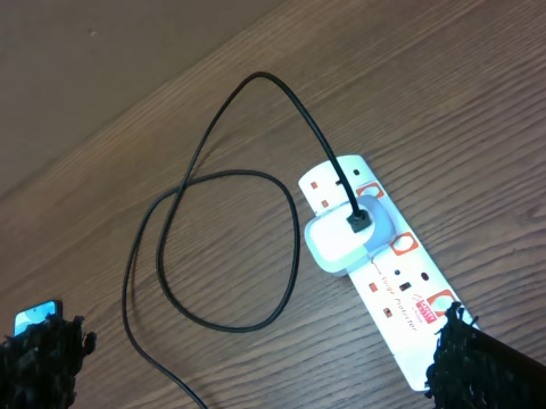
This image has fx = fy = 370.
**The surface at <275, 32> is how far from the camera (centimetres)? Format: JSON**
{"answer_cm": 47.8}

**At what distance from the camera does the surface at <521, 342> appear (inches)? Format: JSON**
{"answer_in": 11.1}

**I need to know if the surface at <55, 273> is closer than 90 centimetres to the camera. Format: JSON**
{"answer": true}

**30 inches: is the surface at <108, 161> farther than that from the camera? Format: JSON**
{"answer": false}

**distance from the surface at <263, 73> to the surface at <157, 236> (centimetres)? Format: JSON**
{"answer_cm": 23.3}

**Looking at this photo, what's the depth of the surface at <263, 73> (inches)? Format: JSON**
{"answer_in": 17.2}

